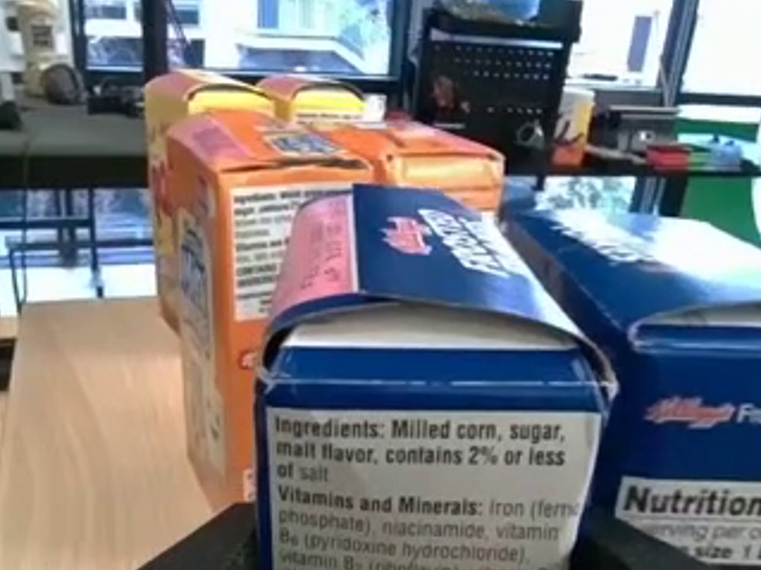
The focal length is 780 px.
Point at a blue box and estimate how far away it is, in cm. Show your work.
Location: (432, 387)
Opposite edges: (258, 506), (583, 506)
Apparent size = 583 - 258 = 325 px
Actual size ≈ 3.6 cm
Distance = focal length · actual size / apparent size = 780 · 3.6 / 325 = 8.6 cm
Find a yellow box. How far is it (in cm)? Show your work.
Location: (311, 98)
Opposite edges: (273, 100), (363, 100)
Apparent size = 363 - 273 = 90 px
Actual size ≈ 4.4 cm
Distance = focal length · actual size / apparent size = 780 · 4.4 / 90 = 38.1 cm
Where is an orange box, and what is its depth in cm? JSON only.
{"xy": [421, 158], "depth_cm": 22.5}
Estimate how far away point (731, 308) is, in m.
0.102
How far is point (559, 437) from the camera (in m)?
0.083
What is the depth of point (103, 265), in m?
3.342
